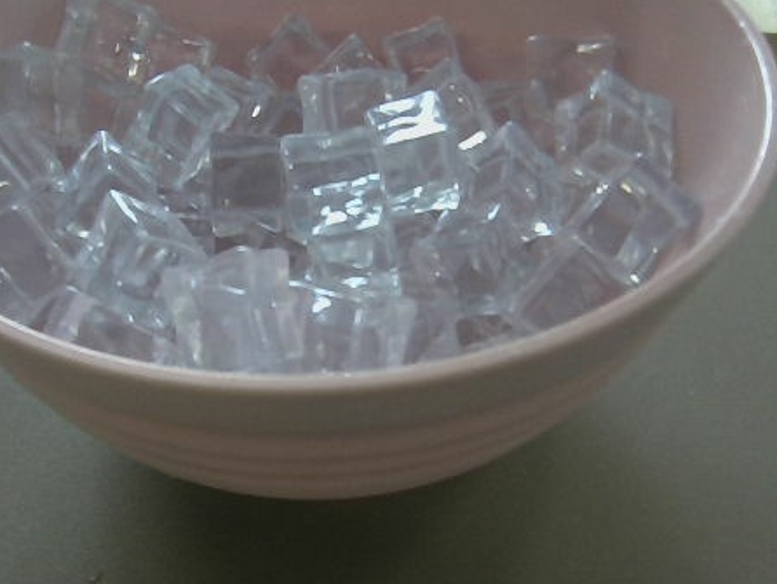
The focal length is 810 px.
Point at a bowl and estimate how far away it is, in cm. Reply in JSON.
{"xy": [370, 433], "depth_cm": 13.1}
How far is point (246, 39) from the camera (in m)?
0.262
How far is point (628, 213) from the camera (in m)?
0.184
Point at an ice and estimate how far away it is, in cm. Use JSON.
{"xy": [420, 156], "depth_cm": 20.6}
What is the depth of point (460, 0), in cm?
25.6
